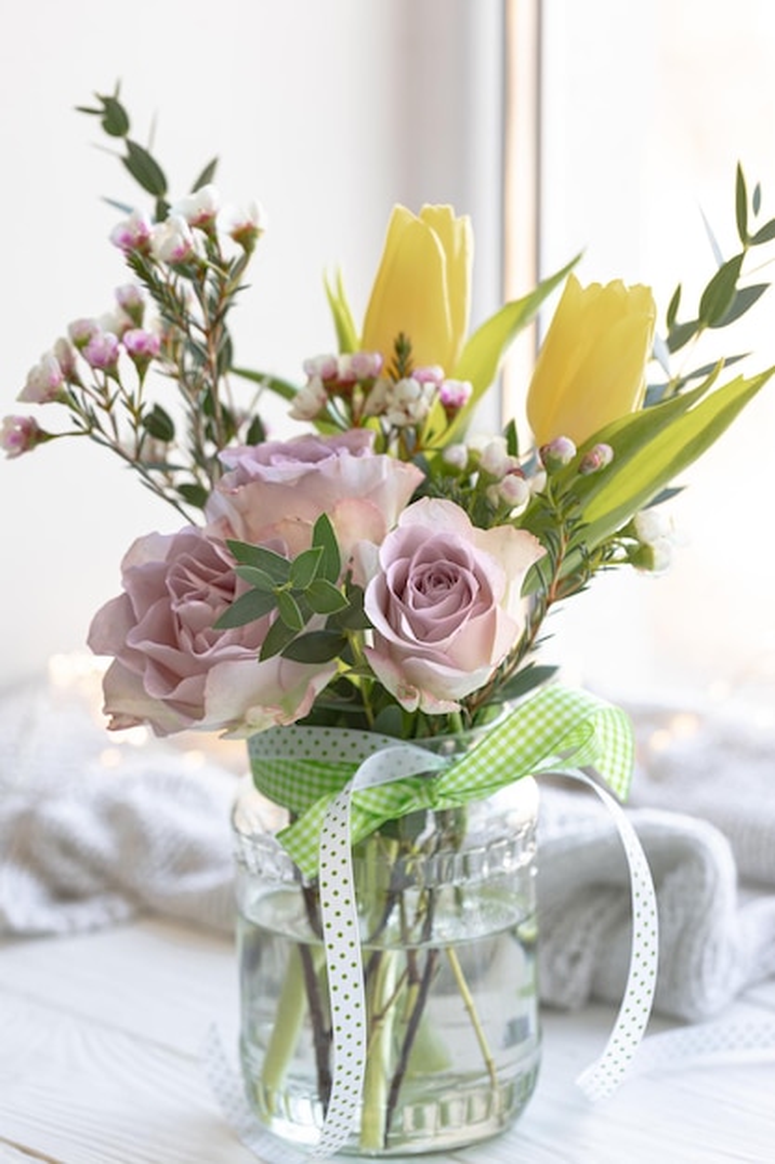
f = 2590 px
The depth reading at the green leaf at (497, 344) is 867 mm.
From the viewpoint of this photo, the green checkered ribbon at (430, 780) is 827 mm away.
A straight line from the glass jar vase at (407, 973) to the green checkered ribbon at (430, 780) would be 66 mm long.
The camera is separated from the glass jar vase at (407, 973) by 842 mm.
